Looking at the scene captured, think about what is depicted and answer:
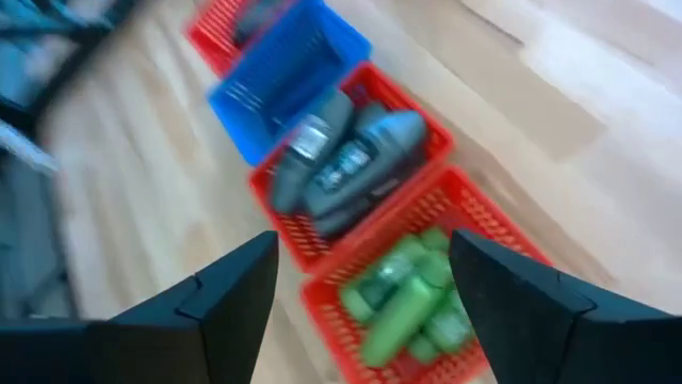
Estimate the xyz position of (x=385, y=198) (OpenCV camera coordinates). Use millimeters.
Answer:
(36, 6, 276)

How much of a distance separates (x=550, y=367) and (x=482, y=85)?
0.282m

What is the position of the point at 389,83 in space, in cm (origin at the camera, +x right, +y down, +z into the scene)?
(4.0, -8.5, 27.7)

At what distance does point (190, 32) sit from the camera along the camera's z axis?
0.411 meters

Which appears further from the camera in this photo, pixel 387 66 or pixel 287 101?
pixel 287 101

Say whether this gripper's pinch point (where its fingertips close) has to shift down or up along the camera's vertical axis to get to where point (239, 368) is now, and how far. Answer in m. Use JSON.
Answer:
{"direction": "down", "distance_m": 0.020}

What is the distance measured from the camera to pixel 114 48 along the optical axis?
582 mm

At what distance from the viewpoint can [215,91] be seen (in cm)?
36.0

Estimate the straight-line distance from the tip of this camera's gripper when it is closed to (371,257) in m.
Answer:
0.172

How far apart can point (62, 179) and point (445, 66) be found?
601mm

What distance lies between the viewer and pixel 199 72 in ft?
1.550

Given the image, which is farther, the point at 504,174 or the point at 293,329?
the point at 293,329

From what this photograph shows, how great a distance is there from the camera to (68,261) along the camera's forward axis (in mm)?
496

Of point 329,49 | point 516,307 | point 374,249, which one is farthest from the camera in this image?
point 329,49

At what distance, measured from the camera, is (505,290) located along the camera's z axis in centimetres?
7.9

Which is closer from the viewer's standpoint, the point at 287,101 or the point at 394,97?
the point at 394,97

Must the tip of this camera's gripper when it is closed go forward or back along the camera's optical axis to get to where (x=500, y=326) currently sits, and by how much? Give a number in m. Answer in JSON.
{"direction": "back", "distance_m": 0.028}

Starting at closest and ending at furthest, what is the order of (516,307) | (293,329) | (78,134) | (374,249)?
(516,307)
(374,249)
(293,329)
(78,134)

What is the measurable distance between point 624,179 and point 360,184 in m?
0.186

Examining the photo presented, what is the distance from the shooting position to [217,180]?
1.346 ft

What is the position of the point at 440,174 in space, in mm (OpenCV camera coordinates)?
(71, -12, 243)

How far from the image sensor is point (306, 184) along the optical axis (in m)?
0.279

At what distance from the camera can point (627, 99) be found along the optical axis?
0.254 meters

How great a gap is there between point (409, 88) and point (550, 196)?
6.15 inches

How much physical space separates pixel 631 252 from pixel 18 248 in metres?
0.780

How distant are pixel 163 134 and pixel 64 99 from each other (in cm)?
30.0

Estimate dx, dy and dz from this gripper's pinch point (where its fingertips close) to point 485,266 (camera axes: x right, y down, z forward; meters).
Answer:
(0.026, 0.000, -0.023)
